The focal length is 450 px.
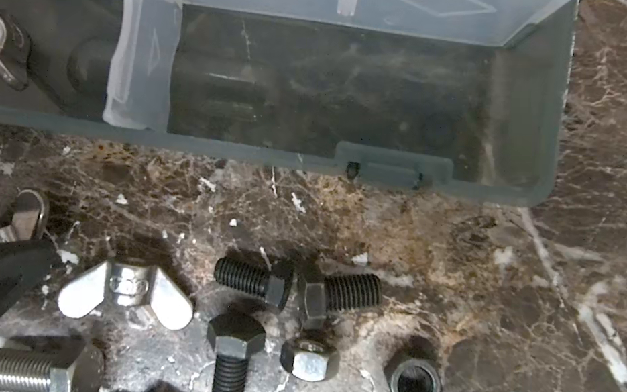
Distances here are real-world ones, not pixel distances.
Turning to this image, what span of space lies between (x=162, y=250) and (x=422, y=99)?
0.433ft

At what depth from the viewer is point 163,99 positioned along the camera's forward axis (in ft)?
0.623

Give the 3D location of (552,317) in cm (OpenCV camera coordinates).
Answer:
(10.3, 4.9, 20.1)

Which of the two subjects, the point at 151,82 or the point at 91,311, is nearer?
the point at 151,82

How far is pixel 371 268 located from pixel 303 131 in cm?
6.4

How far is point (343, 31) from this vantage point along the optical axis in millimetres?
203

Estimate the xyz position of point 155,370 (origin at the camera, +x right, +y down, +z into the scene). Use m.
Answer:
(-0.071, 0.072, 0.200)

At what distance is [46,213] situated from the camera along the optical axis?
19.9 centimetres

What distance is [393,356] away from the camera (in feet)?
0.655

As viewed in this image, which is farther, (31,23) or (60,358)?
(31,23)

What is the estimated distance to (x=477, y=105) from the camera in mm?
202

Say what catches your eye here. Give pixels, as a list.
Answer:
- black ring nut (416, 384)

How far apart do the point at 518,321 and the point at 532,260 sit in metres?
0.025

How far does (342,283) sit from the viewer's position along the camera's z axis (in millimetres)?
187

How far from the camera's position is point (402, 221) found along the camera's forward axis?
202mm

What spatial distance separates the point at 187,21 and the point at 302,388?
161 millimetres

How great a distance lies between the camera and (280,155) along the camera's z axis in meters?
0.153
